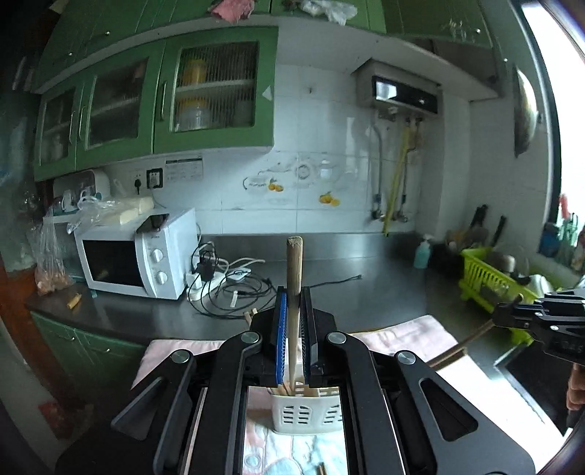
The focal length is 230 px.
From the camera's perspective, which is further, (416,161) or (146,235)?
(416,161)

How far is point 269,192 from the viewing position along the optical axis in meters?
0.945

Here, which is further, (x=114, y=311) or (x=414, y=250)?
(x=414, y=250)

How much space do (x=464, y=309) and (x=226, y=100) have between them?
108.6 centimetres

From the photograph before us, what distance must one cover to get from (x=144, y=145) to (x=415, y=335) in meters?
0.945

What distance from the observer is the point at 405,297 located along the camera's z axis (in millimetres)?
722

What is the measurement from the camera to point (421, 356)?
0.430m

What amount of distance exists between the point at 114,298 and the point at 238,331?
498 millimetres

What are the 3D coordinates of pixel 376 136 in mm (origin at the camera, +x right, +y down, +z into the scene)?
(380, -460, 925)

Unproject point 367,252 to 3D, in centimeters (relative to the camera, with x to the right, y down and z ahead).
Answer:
(36.1, 8.0, 107.8)

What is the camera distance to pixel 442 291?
0.743m

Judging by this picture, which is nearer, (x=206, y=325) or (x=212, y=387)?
(x=212, y=387)

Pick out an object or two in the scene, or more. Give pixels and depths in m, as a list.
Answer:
- pink cloth (410,333): 0.515 m
- white utensil holder (311,413): 0.244 m

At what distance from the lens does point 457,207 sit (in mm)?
926

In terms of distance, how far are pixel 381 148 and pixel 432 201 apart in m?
0.363

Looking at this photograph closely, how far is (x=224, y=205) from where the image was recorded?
3.055ft

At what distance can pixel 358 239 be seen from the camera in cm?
105.3

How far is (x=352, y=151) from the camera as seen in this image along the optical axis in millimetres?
937
